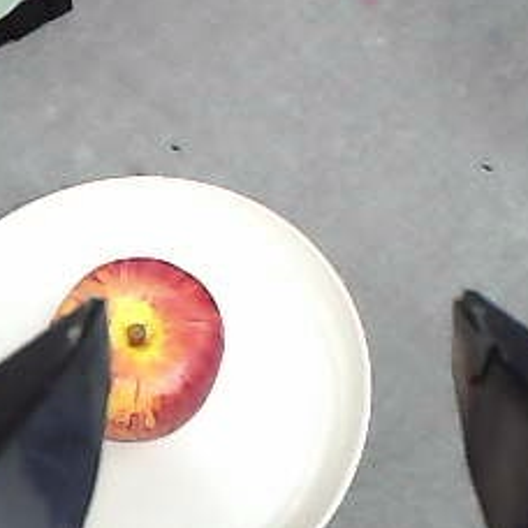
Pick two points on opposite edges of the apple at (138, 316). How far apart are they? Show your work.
Real size: about 7.6 cm
Edges: (115, 259), (182, 422)
Size in the image = sqrt((182 - 115)^2 + (422 - 259)^2) = 176 px
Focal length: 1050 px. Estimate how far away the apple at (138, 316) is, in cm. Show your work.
Depth = focal length * real size / size in the image = 1050 * 7.6 / 176 = 45.3 cm
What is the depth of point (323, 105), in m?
0.577
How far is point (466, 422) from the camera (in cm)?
12.3
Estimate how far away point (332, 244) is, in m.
0.523
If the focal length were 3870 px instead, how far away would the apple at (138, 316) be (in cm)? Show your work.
Depth = focal length * real size / size in the image = 3870 * 7.6 / 176 = 167.1 cm
